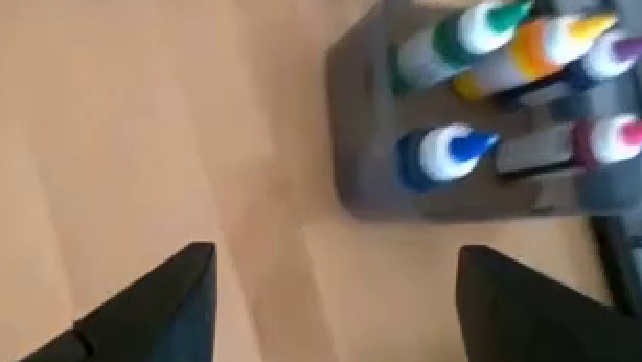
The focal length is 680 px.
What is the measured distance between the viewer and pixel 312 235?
431mm

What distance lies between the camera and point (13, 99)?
355mm

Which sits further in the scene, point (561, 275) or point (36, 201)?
point (561, 275)

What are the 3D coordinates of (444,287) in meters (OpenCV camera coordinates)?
(0.083, 0.072, 0.473)

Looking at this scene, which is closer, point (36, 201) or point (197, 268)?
point (197, 268)

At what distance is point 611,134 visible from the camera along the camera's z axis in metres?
0.43

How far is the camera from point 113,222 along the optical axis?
37.3 cm

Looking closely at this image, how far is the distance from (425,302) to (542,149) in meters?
0.13

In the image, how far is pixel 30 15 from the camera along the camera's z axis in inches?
14.37

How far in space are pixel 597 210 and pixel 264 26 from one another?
0.24 meters

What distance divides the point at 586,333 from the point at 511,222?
1.468ft

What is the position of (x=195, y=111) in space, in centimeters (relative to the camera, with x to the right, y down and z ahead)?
(-7.6, -4.2, 40.4)

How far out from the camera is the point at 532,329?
0.273ft

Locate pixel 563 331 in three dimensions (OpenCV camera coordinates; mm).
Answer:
(27, 16, 77)

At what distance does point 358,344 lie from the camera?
0.44m

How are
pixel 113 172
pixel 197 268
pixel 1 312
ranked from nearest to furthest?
pixel 197 268 < pixel 1 312 < pixel 113 172

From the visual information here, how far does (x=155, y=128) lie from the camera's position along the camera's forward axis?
1.283 ft

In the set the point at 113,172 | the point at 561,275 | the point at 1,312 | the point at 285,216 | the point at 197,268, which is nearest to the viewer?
the point at 197,268

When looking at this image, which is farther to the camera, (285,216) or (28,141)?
(285,216)

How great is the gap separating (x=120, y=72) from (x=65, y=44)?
0.03 metres

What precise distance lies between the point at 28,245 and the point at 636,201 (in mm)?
371

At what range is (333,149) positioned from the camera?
1.457ft

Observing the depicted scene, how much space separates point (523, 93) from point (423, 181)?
0.16 m
